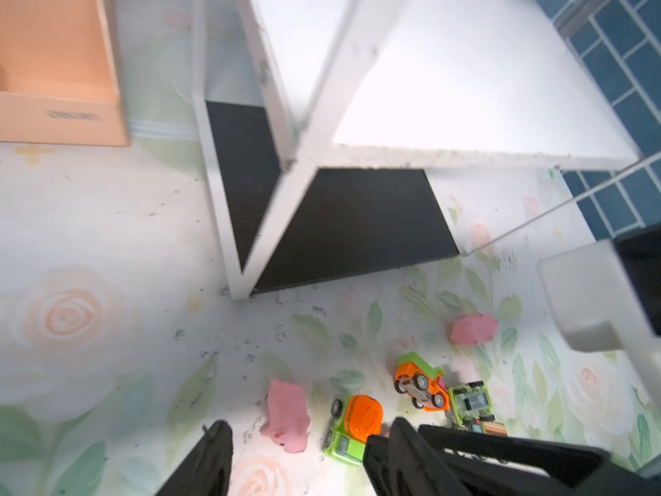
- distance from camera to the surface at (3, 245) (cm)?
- Approximately 17.4 centimetres.
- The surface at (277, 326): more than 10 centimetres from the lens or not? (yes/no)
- Yes.
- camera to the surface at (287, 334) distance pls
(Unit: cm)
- Approximately 23.6 centimetres.
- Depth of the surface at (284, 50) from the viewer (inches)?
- Approximately 4.0 inches.
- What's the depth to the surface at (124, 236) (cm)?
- Approximately 20.9 centimetres.
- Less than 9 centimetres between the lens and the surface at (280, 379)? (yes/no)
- No.
